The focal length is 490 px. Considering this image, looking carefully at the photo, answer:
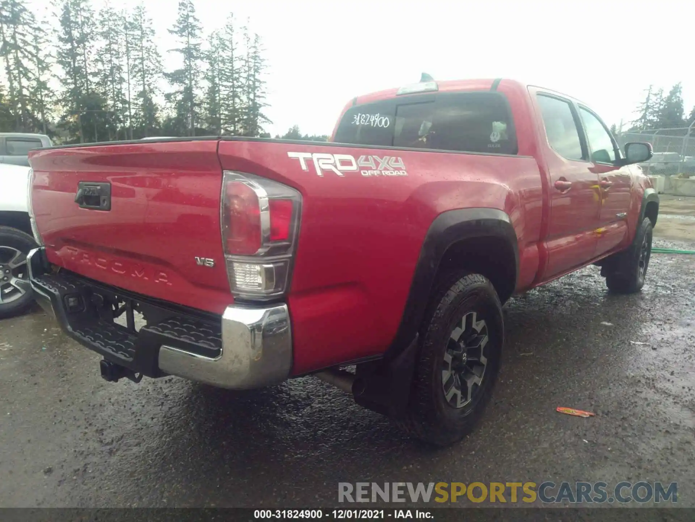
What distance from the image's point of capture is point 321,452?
2.48 metres

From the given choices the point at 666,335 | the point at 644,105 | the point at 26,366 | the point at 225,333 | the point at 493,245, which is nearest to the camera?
the point at 225,333

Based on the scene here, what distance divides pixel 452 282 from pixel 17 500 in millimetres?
2179

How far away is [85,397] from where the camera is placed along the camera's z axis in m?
3.06

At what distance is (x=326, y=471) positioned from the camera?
2336 mm

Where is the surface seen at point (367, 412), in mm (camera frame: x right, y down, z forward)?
(121, 896, 2924)

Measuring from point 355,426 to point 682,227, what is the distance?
1081 centimetres

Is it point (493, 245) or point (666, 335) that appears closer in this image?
point (493, 245)

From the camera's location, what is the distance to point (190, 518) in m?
2.04

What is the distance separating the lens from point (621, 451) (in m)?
2.50

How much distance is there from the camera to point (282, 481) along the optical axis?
2260mm

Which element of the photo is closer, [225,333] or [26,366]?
[225,333]

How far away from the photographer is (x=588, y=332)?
4230mm

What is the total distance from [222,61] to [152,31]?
7732 mm

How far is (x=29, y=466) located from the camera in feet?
7.80

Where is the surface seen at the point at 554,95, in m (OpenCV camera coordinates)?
(1.57, -1.25, 3.73)

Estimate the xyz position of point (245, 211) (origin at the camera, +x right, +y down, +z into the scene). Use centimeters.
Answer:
(-34, -16, 165)

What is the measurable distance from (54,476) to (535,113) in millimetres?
3433

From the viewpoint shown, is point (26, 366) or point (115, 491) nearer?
point (115, 491)

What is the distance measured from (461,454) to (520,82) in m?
2.41

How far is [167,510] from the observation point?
82.2 inches

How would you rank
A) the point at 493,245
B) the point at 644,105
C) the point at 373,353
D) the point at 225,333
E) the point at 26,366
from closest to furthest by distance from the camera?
1. the point at 225,333
2. the point at 373,353
3. the point at 493,245
4. the point at 26,366
5. the point at 644,105

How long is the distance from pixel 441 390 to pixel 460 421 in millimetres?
282
